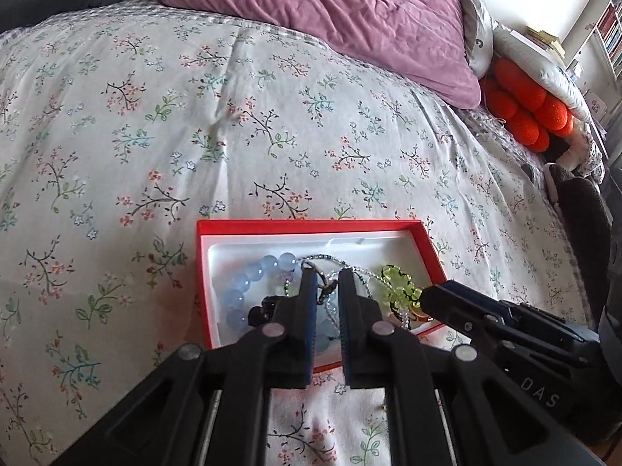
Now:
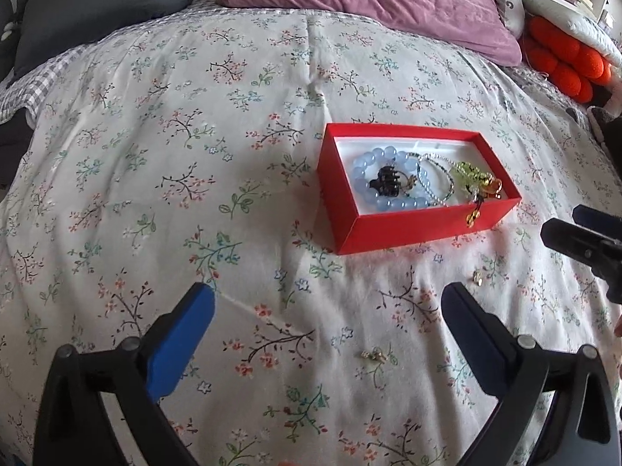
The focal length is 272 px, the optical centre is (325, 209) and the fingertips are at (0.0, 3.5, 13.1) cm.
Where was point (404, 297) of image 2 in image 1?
[292, 436]
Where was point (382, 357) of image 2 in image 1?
out of view
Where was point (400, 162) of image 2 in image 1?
[299, 275]
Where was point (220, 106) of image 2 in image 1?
[100, 151]
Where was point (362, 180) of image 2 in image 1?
[239, 311]
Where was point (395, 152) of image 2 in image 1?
[294, 260]
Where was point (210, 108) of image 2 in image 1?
[89, 151]
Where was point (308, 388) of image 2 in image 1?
out of view
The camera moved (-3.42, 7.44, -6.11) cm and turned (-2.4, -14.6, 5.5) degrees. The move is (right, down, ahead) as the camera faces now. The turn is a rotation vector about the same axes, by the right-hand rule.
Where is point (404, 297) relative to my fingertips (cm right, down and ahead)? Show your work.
Match in image 1: (292, 436)
Lens distortion: too large to triangulate
Depth by eye ≈ 19.6 cm
Right of the camera ≈ 6.1 cm
Down from the camera ≈ 6.9 cm
Offset = (right, down, depth) - fingertips = (6.1, 6.9, 19.6) - (0.0, 3.5, 13.1) = (6.1, 3.4, 6.5) cm
Is that point where the fingertips would close? no
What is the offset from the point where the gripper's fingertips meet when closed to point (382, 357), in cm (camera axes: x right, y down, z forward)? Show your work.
Match in image 1: out of view, so can't triangulate
Depth by eye ≈ 16.8 cm
Right of the camera ≈ 4.0 cm
Down from the camera ≈ 10.5 cm
Offset = (right, down, depth) - fingertips = (4.0, 10.5, 16.8) - (0.0, 3.5, 13.1) = (4.0, 7.0, 3.7) cm
Is that point where the fingertips would close? no
